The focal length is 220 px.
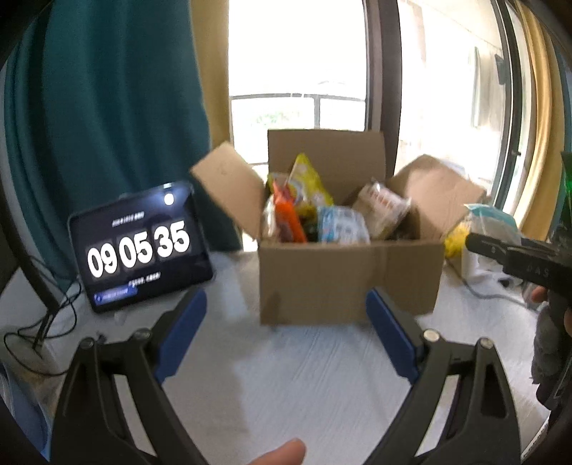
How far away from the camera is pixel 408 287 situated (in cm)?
26.9

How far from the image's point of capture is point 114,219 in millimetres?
281

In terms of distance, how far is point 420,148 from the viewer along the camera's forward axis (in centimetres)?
185.0

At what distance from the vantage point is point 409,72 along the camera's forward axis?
1.418 meters

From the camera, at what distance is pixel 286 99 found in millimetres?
1590

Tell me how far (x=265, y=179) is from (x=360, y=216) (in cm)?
21.9

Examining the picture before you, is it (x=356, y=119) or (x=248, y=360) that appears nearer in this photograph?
(x=248, y=360)

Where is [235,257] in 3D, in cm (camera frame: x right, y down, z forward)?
(-9.7, 5.2, 42.8)

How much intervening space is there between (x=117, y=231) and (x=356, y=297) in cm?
37.9

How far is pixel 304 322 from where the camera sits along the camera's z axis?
0.266 metres

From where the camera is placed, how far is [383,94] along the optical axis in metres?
0.385

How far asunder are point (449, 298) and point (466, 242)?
104 millimetres

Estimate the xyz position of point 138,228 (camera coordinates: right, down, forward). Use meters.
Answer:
(-0.239, -0.005, 0.302)

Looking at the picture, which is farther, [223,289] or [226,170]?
[223,289]

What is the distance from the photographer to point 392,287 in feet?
0.889

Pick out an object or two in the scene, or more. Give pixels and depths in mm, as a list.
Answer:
- white table [286,376]: 228 mm

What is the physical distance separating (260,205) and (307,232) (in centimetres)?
9.2

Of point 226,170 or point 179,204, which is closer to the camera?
point 226,170
